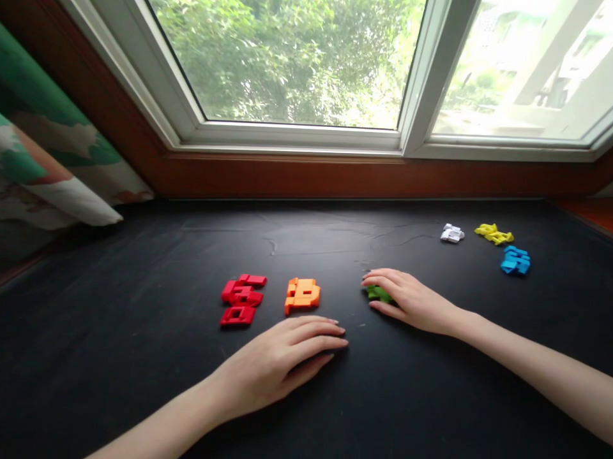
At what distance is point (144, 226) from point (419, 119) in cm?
65.2

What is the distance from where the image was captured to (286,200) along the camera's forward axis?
0.576 meters

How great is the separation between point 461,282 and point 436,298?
0.111 metres

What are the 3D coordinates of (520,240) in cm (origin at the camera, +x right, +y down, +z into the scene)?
(49.1, 3.6, 35.5)

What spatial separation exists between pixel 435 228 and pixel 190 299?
1.620 ft

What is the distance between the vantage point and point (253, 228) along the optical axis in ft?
1.570

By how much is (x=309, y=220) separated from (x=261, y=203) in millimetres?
158

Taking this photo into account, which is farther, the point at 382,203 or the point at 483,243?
the point at 382,203

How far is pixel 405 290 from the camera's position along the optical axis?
255 millimetres

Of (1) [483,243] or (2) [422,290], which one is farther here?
(1) [483,243]

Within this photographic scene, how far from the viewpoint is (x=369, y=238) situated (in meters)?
0.411

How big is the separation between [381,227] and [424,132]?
0.981 feet

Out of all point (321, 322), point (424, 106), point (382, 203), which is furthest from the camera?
point (382, 203)

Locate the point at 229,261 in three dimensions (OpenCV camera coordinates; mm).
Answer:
(-132, 75, 406)

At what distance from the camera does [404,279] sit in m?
0.274

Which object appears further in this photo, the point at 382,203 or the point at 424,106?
the point at 382,203

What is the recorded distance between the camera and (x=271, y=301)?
32.8 centimetres

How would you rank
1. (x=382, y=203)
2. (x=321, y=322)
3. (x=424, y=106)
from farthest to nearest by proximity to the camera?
(x=382, y=203), (x=424, y=106), (x=321, y=322)

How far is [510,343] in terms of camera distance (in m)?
0.177

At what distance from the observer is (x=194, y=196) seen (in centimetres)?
59.8

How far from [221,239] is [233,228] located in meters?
0.045

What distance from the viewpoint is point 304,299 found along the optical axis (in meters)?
0.305

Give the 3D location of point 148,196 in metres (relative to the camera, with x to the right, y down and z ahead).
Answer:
(-0.347, -0.102, 0.569)
